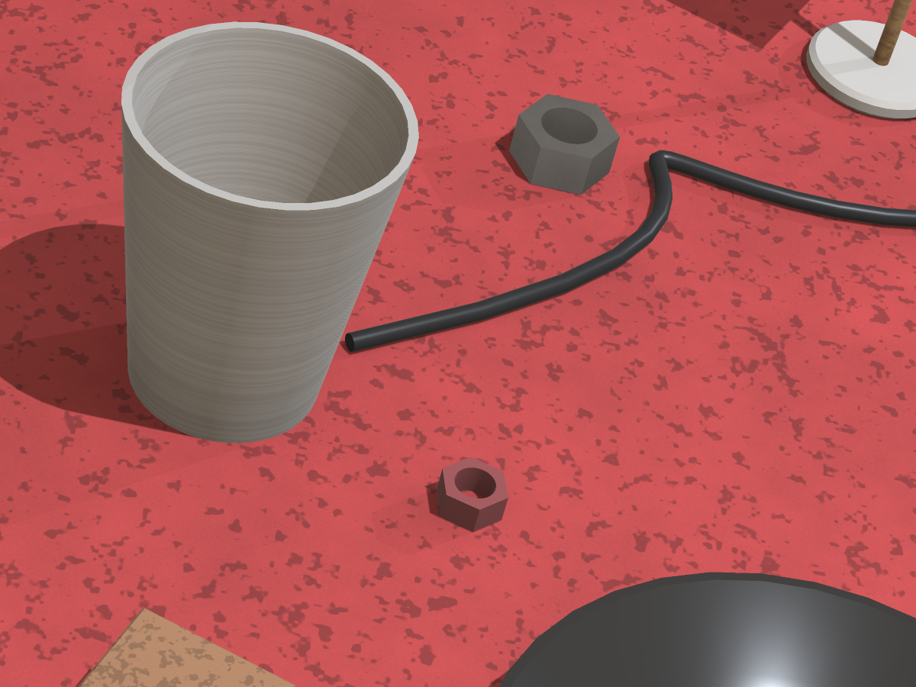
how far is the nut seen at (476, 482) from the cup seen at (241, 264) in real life 11.3 centimetres.
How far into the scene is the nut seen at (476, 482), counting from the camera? 78.3 centimetres.
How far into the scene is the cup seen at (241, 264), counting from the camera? 71.9 centimetres.
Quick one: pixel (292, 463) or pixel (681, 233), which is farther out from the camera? Pixel (681, 233).
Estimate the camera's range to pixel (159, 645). 67.4 centimetres.
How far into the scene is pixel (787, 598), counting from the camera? 74.7 centimetres.
